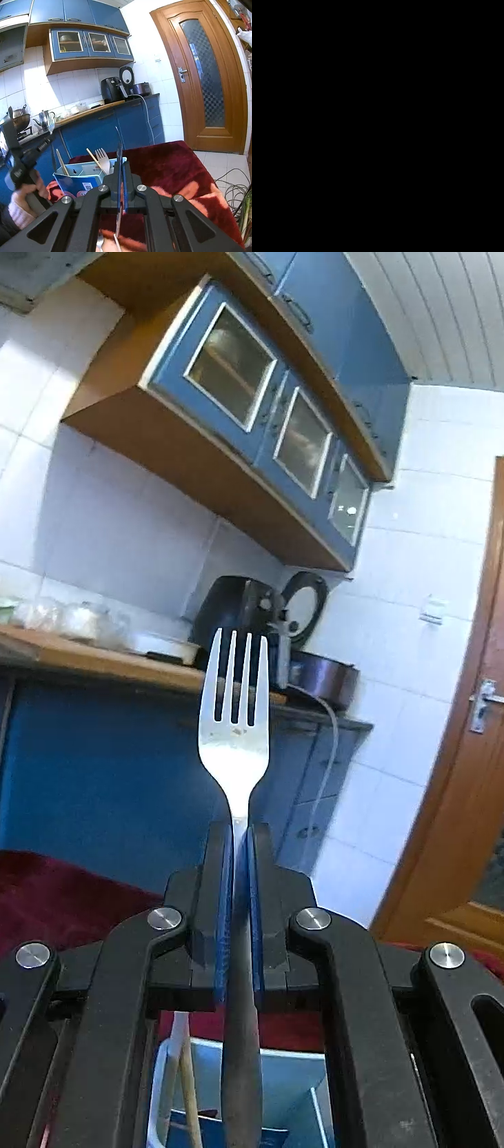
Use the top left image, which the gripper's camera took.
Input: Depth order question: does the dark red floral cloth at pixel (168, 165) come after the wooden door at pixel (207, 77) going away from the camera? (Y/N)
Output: N
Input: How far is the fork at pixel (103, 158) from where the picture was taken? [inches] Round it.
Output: Somewhere near 11 in.
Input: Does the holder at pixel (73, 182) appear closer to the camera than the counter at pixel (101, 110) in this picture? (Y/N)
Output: Y
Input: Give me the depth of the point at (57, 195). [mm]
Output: Maybe 317 mm.
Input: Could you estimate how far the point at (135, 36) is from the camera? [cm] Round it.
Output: Estimated at 132 cm.
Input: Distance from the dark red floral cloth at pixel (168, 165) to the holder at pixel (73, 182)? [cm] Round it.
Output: approx 29 cm
